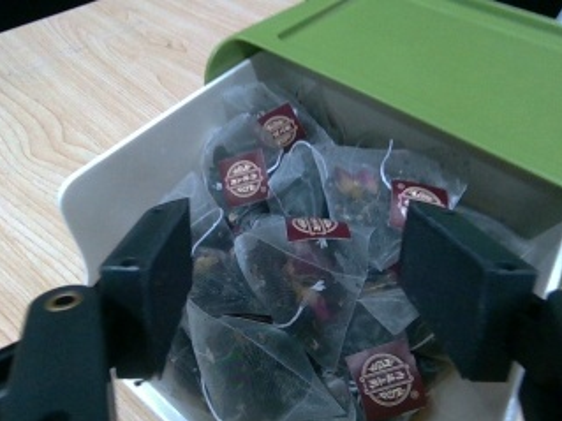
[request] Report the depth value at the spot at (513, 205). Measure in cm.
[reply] approximately 13.9 cm
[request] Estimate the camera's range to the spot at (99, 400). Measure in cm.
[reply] approximately 4.6 cm
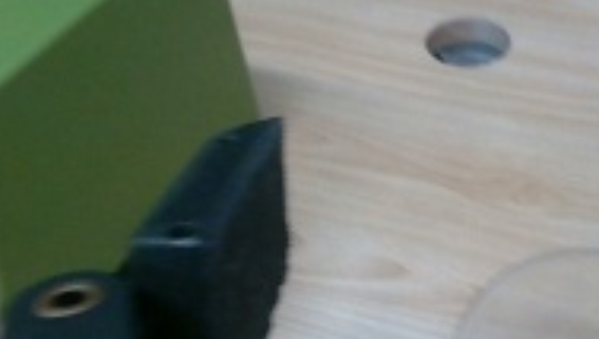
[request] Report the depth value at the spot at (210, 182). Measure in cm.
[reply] approximately 8.6 cm
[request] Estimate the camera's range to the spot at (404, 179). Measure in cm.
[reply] approximately 32.4 cm
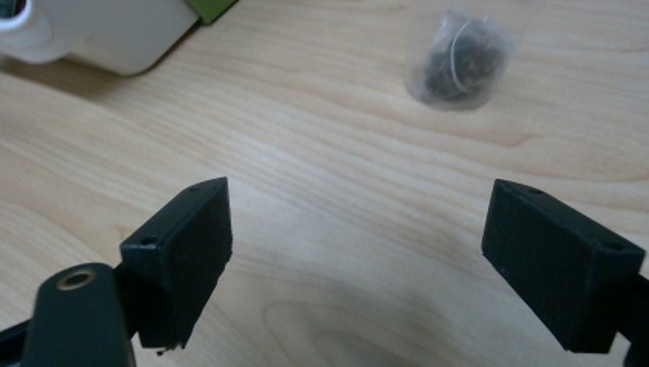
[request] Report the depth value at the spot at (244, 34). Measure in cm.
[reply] approximately 23.2 cm
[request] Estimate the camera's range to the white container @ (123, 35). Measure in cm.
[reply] approximately 18.7 cm
